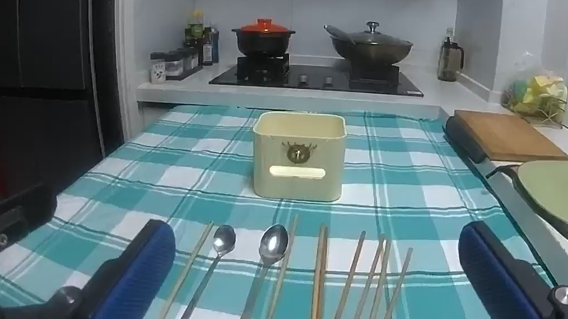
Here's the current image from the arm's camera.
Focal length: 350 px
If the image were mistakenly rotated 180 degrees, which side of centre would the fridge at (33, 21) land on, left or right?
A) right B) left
A)
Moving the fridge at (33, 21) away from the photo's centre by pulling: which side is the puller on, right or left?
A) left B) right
A)
